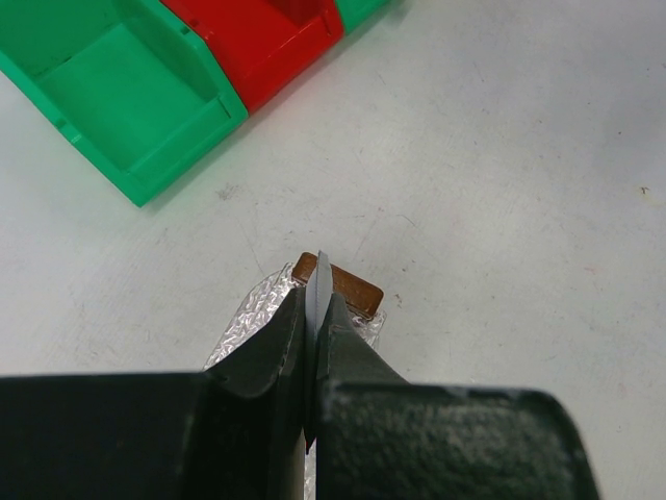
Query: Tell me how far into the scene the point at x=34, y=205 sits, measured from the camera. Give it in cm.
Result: roughly 34 cm
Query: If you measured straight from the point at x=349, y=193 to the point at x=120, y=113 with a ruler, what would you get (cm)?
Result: roughly 22 cm
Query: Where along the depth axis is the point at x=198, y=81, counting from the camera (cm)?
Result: roughly 35 cm
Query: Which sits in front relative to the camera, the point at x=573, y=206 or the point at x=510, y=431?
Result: the point at x=510, y=431
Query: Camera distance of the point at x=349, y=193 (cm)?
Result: roughly 36 cm
